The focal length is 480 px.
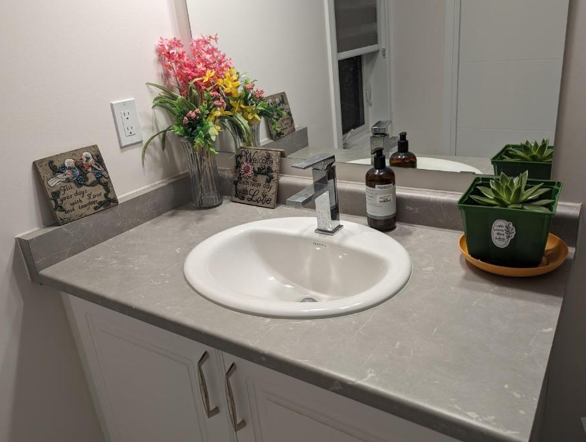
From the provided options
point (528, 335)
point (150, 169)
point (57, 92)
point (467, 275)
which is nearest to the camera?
point (528, 335)

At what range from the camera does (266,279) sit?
1.27 metres

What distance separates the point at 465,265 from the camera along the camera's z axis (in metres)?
1.01

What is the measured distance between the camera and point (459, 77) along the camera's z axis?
105 cm

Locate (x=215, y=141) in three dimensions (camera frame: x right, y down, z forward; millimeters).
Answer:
(-246, -253, 1545)

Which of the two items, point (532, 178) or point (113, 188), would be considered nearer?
point (532, 178)

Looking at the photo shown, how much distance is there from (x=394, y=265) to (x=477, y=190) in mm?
249

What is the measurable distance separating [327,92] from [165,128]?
0.52m

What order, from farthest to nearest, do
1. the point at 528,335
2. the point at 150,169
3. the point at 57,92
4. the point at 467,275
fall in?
the point at 150,169 → the point at 57,92 → the point at 467,275 → the point at 528,335

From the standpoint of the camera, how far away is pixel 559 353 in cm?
112

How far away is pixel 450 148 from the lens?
3.70 ft

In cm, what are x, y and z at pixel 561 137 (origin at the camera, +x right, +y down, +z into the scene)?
(56, -17, 99)

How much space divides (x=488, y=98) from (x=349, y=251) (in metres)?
0.46

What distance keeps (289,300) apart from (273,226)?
0.20 metres

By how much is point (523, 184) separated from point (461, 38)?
347 mm

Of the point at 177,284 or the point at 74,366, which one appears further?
the point at 74,366

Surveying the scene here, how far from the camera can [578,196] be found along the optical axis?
3.27 ft

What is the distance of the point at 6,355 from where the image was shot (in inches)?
47.3

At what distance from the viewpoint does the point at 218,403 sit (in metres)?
1.03

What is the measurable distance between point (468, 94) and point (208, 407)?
0.88m

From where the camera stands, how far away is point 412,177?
121 cm

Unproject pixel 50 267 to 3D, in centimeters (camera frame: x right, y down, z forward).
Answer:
(-59, 11, 121)

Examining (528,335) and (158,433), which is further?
(158,433)
